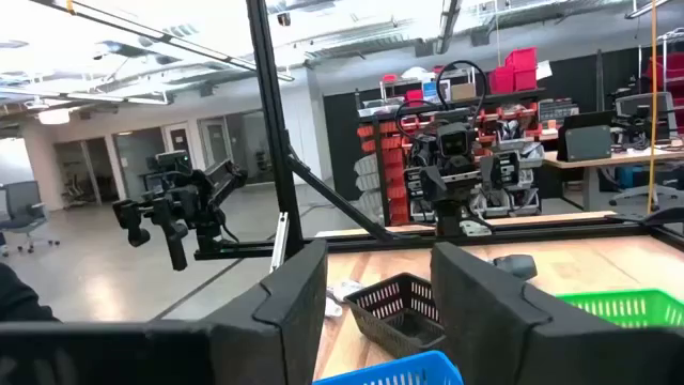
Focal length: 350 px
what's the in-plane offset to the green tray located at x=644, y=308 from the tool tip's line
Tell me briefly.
30.9 cm right and 18.5 cm down.
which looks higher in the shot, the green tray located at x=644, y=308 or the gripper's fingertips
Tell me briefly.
The gripper's fingertips are higher in the shot.
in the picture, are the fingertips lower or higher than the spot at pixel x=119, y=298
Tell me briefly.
The fingertips are higher in the picture.
